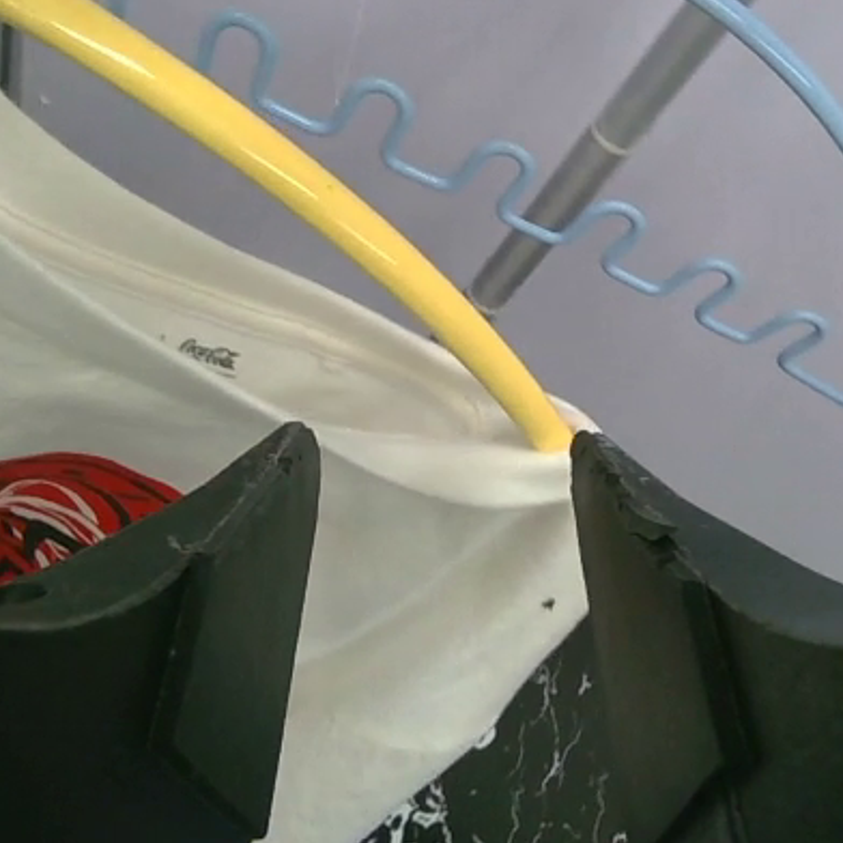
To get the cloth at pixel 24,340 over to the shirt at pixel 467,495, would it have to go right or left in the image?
right
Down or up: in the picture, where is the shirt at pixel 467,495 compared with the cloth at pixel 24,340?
down
